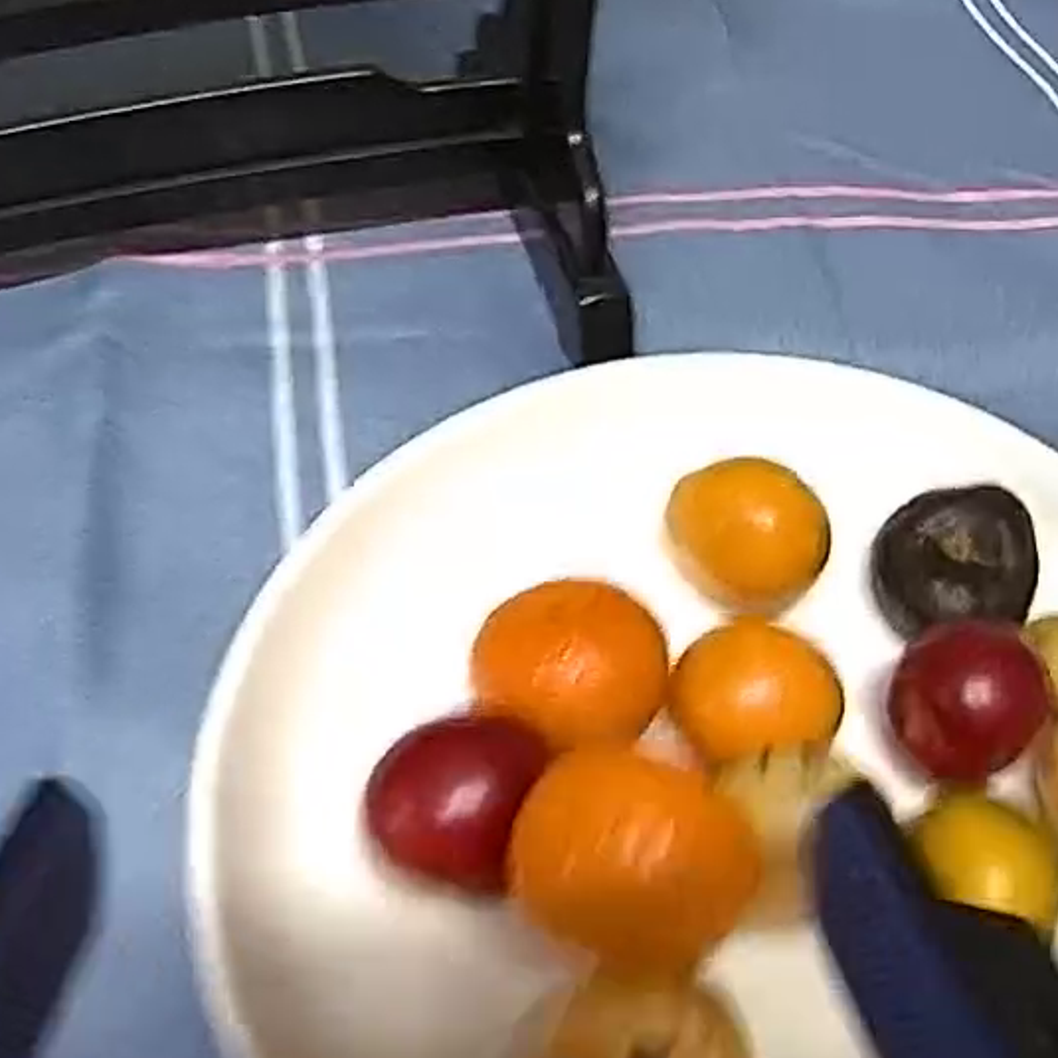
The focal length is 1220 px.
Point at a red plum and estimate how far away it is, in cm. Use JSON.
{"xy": [455, 799], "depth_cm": 22.7}
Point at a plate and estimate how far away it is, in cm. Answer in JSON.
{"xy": [293, 1003], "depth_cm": 22.1}
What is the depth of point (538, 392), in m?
0.310
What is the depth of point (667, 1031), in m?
0.205
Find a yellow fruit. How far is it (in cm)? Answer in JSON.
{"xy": [989, 859], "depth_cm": 21.8}
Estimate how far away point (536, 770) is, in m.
0.231
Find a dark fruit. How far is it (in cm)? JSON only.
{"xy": [956, 558], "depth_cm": 28.2}
